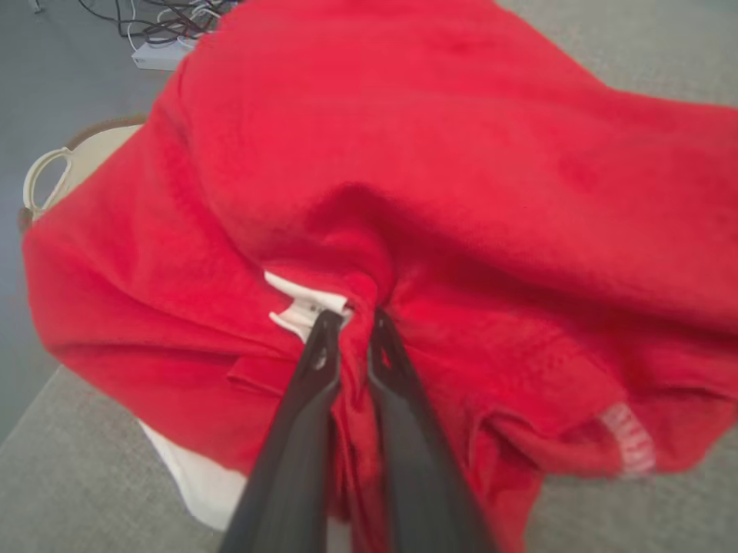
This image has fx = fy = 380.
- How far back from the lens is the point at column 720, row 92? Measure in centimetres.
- ~16.5 centimetres
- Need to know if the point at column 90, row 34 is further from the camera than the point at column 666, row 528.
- Yes
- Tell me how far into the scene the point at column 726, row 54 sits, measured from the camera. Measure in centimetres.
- ~18.5 centimetres
